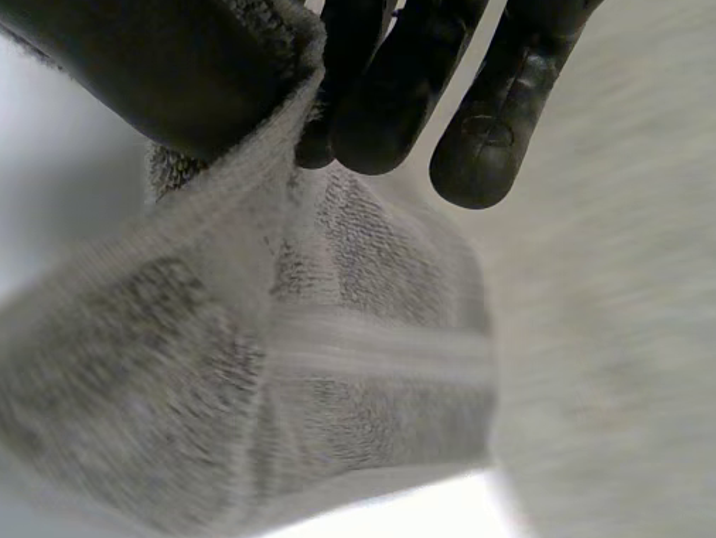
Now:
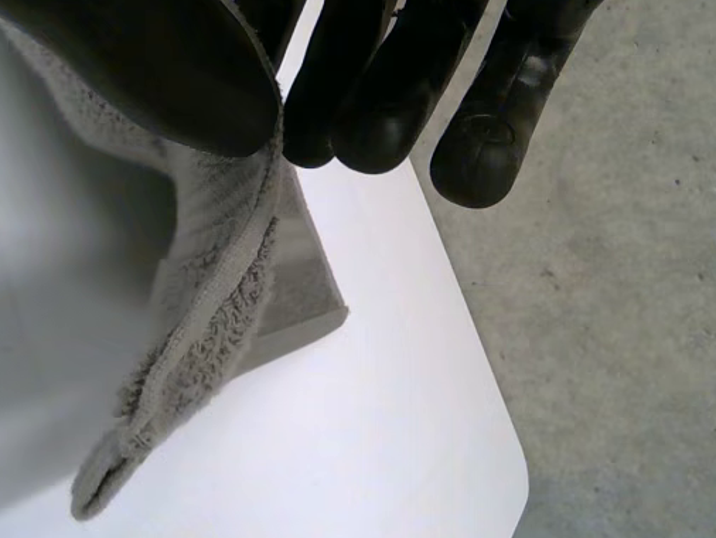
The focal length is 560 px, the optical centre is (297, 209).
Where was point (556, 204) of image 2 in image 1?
[574, 324]
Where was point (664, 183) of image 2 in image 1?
[703, 293]
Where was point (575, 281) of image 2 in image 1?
[611, 419]
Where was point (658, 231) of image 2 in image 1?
[706, 353]
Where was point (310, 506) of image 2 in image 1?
out of view
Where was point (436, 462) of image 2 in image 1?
out of view
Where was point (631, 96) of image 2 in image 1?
[645, 193]
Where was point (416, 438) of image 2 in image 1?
out of view
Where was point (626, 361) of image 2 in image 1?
[696, 526]
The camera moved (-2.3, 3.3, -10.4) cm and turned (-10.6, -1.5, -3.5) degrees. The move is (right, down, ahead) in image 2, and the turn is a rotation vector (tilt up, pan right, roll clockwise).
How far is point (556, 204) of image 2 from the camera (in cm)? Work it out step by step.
Same point in image 1: (574, 324)
Lens distortion: small
Corrected for the turn = (574, 324) rotated by (10.6, 1.5, 3.5) degrees = (581, 237)
Disparity in y = 237 - 204 = 33 px
Pixels from centre = 237 - 209 = 28 px
Depth = (focal length · move down - pixels from centre · move ahead) / disparity = (560 · 3.3 - 28 · (-10.4)) / 33 = (1848 - (-291.2)) / 33 = 2139.2 / 33 = 64.8 cm
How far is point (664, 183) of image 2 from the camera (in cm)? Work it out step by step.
Same point in image 1: (703, 293)
Lens distortion: small
Corrected for the turn = (703, 293) rotated by (10.6, 1.5, 3.5) degrees = (717, 215)
Disparity in x = 717 - 664 = 53 px
Pixels from centre = 717 - 297 = 420 px
Depth = (focal length · move right - pixels from centre · move ahead) / disparity = (560 · (-2.3) - 420 · (-10.4)) / 53 = (-1288 - (-4368)) / 53 = 3080 / 53 = 58.1 cm
